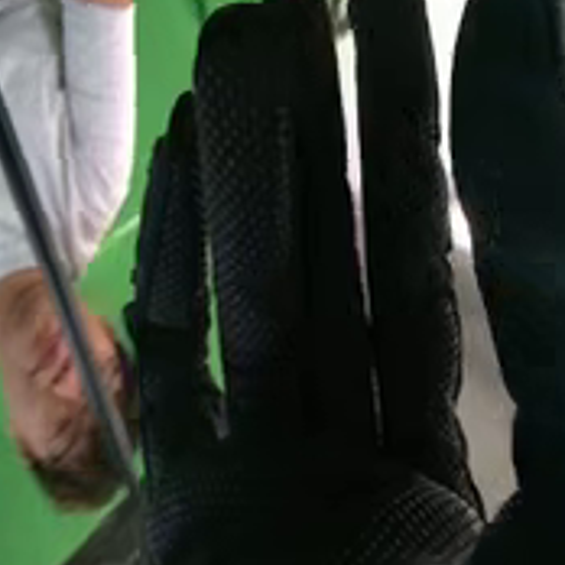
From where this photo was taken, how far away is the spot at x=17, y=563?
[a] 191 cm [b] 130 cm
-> [b]
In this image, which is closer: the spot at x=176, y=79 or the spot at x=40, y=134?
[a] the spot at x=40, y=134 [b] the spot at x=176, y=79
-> [a]
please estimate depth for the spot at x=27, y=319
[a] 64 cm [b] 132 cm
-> [a]
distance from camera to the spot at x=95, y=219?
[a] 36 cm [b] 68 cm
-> [b]
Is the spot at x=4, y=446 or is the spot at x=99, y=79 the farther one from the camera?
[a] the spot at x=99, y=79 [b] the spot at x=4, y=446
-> [b]
